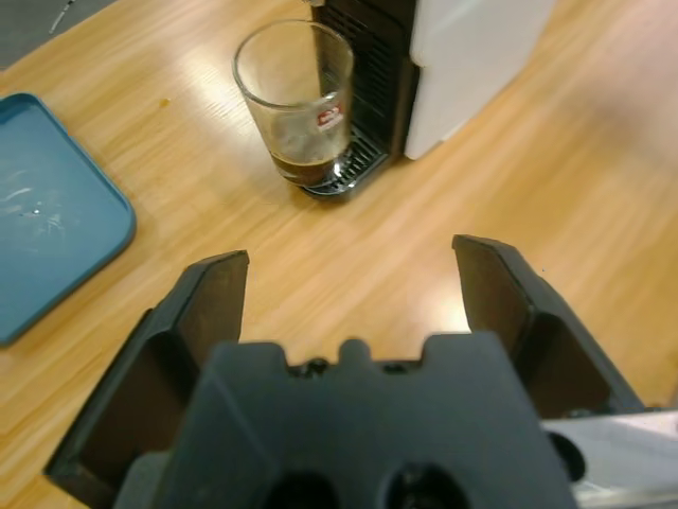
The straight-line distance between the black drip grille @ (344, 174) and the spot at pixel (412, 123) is 65 mm.
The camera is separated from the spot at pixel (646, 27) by 353 mm.
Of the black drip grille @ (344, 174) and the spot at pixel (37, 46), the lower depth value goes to the black drip grille @ (344, 174).
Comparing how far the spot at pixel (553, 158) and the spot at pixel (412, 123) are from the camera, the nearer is the spot at pixel (412, 123).
